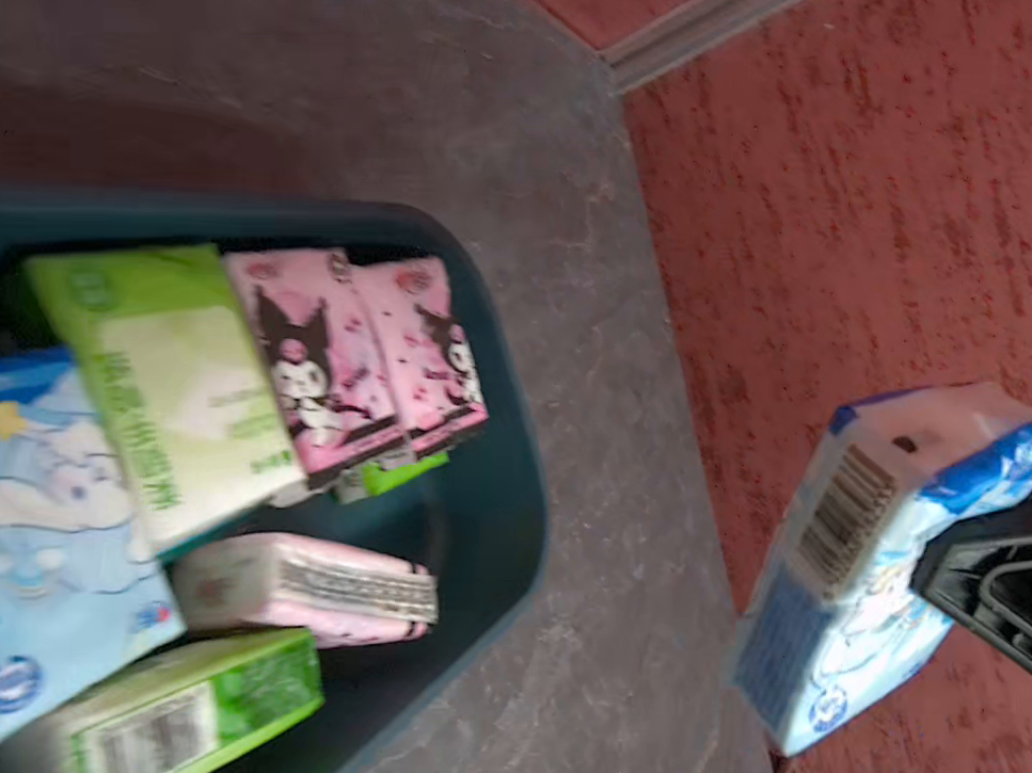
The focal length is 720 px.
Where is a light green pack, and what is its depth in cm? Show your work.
Location: (145, 313)
Edges: (97, 405), (247, 334)
Apparent span = sqrt((247 - 97)^2 + (405 - 334)^2) = 166 px
Physical span: about 4.6 cm
Depth = focal length * physical span / apparent span = 720 * 4.6 / 166 = 20.0 cm
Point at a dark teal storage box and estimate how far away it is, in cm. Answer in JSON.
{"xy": [465, 517], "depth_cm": 35.5}
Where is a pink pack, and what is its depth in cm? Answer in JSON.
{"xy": [295, 287], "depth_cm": 23.7}
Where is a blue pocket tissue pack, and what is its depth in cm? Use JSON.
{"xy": [17, 584], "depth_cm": 15.3}
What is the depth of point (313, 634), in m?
0.224
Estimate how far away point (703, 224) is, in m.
0.763
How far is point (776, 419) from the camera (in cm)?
75.8
